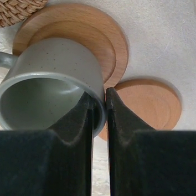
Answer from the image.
Operator: State the lateral offset of the bare coaster at (151, 103) with respect to the gripper tips.
A) left: 4.8 centimetres
B) right: 4.8 centimetres
Robot: B
Operator: Robot self-check: advance 2 centimetres in gripper direction; still short of the light wooden coaster at (90, 34)?
A) Yes
B) No
Robot: A
Operator: Gripper needs to go left or right to reach the small grey cup at (54, 67)?
A) left
B) right
Robot: A
